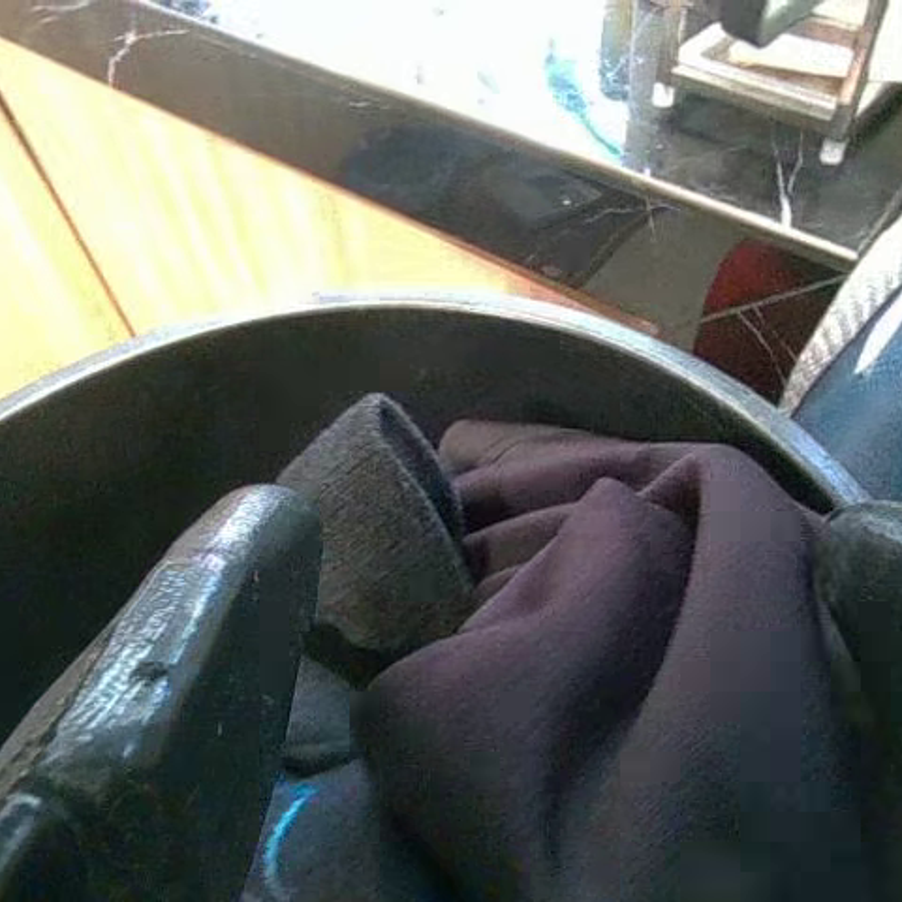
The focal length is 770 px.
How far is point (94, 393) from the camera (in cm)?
22.3
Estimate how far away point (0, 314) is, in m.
1.04
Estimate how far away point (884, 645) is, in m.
0.09
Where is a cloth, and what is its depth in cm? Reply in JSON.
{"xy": [622, 733], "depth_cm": 9.4}
